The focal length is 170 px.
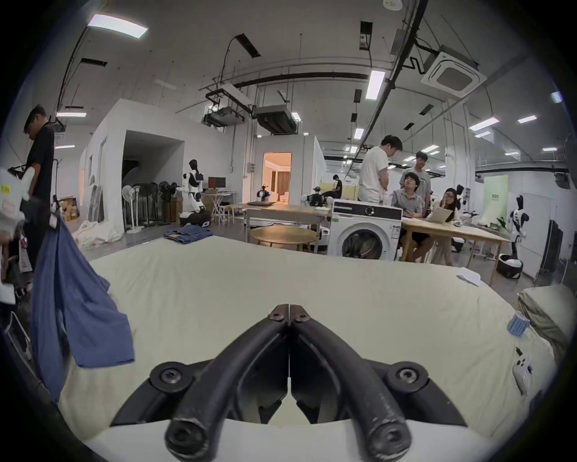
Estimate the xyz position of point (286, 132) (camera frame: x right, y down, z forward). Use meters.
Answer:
(-0.063, -3.669, 5.711)

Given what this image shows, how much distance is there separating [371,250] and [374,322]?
41.09 inches

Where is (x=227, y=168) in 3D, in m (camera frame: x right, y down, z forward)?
(-2.264, -2.326, 5.833)

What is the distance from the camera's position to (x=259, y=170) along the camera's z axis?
20.851ft

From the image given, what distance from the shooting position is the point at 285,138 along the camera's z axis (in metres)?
5.836

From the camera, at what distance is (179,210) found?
4.210 metres

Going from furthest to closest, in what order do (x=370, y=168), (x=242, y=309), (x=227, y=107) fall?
(x=227, y=107) > (x=370, y=168) > (x=242, y=309)

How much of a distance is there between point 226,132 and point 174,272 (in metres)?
6.616

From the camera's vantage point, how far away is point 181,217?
331.6cm

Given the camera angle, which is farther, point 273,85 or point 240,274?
point 273,85

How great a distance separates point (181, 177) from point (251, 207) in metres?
3.958

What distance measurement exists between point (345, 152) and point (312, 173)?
292.8 cm

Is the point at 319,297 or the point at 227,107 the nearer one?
the point at 319,297

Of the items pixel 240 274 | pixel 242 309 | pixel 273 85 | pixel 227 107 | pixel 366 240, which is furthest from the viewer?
pixel 273 85

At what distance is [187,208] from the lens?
4452 mm

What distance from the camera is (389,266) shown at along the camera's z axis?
2.486ft

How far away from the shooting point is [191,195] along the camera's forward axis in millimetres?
3331

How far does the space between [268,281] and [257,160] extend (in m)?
6.496

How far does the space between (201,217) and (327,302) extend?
3.582 metres

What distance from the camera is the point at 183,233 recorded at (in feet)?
3.049

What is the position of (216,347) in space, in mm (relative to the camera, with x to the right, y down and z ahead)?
(-152, 245, 285)

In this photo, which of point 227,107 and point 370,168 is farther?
point 227,107

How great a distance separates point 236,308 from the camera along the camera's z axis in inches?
16.87
